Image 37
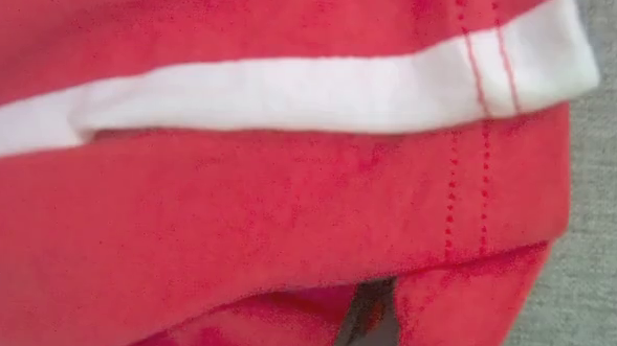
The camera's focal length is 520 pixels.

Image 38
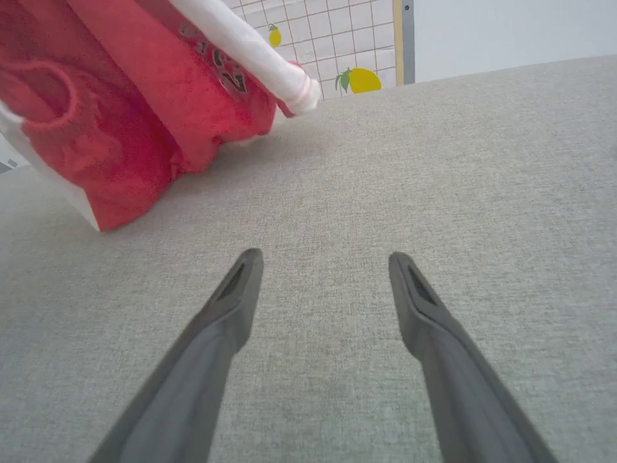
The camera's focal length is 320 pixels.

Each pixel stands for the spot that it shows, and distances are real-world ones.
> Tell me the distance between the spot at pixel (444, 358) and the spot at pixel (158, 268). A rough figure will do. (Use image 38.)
17 cm
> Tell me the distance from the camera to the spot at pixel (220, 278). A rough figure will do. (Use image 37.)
10 cm
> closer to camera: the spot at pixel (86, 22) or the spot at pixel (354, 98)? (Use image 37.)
The spot at pixel (354, 98)
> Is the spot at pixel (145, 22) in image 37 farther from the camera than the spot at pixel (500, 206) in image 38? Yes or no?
No
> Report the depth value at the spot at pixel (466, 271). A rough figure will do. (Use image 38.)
16 cm
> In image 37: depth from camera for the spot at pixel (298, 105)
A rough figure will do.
10 cm
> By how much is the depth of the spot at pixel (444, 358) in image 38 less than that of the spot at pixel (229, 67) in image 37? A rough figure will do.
4 cm
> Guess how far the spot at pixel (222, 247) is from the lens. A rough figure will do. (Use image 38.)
20 cm
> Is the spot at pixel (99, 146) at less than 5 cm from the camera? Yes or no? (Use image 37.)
No
